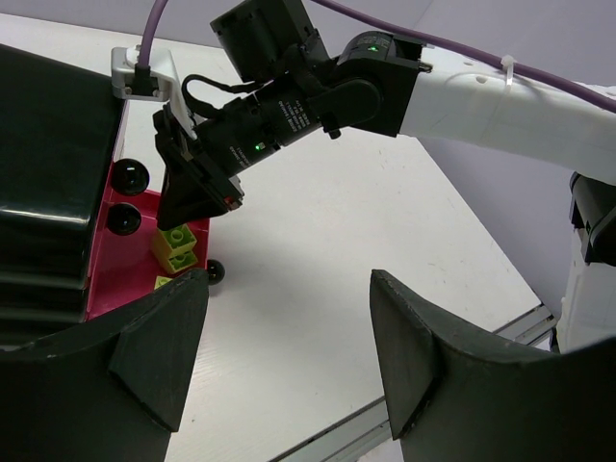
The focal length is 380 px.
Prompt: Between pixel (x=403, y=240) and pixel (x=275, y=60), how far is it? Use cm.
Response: 44.4 cm

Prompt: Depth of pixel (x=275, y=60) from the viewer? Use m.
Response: 0.290 m

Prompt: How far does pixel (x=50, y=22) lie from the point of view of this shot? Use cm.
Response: 59.1 cm

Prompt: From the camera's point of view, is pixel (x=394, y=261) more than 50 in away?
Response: no

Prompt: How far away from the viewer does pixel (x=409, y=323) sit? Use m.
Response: 0.092 m

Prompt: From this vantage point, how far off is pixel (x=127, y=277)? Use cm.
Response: 40.2 cm

